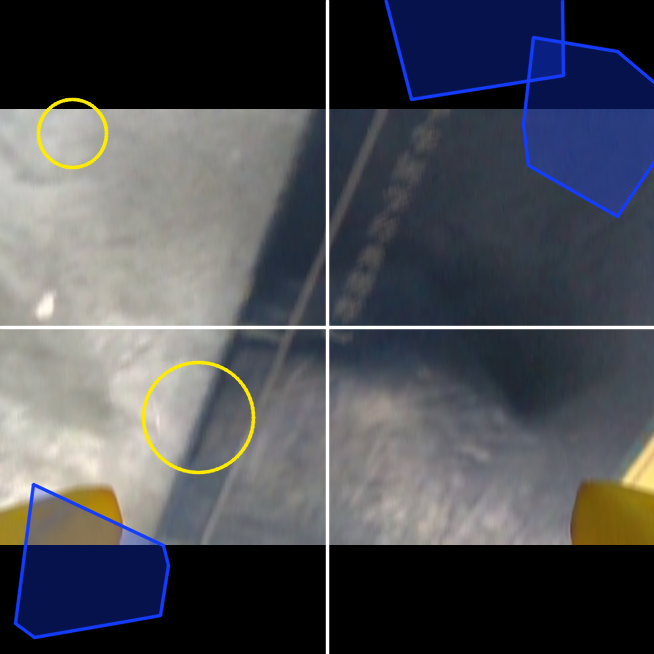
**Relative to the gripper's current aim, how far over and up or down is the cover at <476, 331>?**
25 millimeters to the right and 28 millimeters up to line up with the cover at <476, 331>.

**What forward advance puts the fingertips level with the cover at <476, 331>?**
About 18 millimeters, forward only.

